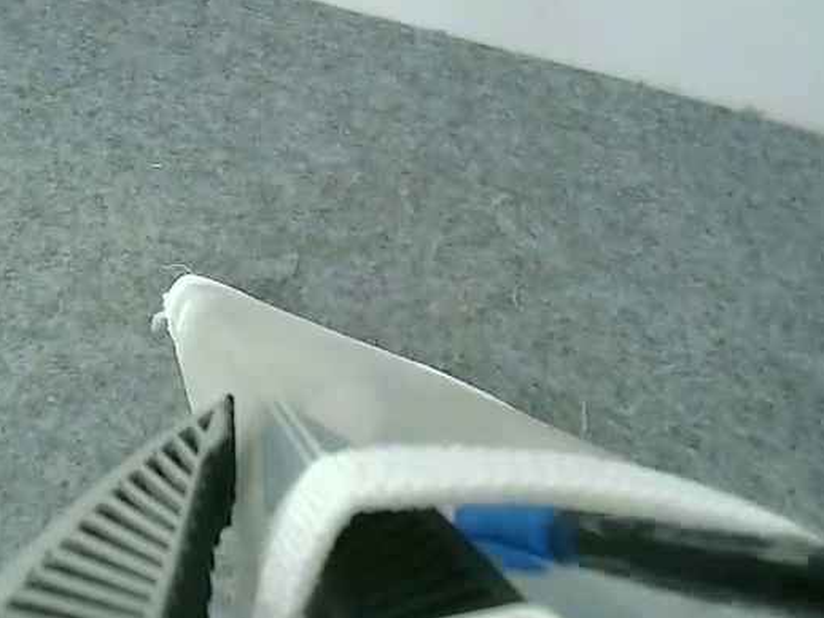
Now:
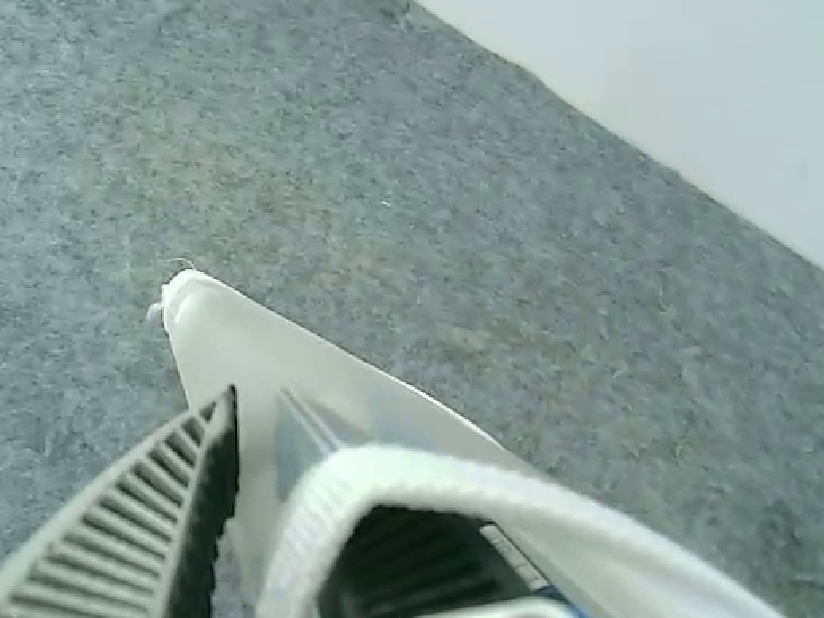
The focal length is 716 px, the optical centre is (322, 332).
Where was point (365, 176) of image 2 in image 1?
[127, 145]
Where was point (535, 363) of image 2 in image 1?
[352, 266]
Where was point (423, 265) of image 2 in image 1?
[213, 211]
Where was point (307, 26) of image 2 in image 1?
[22, 15]
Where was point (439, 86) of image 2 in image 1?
[179, 29]
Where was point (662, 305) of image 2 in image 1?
[462, 165]
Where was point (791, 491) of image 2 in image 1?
[633, 294]
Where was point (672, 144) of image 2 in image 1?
[434, 5]
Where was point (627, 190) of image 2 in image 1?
[398, 66]
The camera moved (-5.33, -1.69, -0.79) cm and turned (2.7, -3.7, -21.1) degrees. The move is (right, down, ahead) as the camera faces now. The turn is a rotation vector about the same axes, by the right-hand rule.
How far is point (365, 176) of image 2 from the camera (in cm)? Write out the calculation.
In image 1: (127, 145)
Lens distortion: small
With the camera's turn undone = (127, 145) rotated by (-2.7, 3.7, 21.1) degrees = (249, 134)
Disparity in x = 249 - 365 = -116 px
Pixels from centre = 249 - 322 = -73 px
Depth = (focal length * move right - pixels from centre * move ahead) / disparity = (716 * (-5.33) - (-73) * (-0.79)) / (-116) = (-3816.28 - 57.67) / (-116) = -3873.95 / (-116) = 33.4 cm
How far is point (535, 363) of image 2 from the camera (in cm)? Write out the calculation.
In image 1: (352, 266)
Lens distortion: small
With the camera's turn undone = (352, 266) rotated by (-2.7, 3.7, 21.1) degrees = (413, 323)
Disparity in x = 413 - 535 = -122 px
Pixels from centre = 413 - 322 = 91 px
Depth = (focal length * move right - pixels from centre * move ahead) / disparity = (716 * (-5.33) - 91 * (-0.79)) / (-122) = (-3816.28 - (-71.89)) / (-122) = -3744.39 / (-122) = 30.7 cm
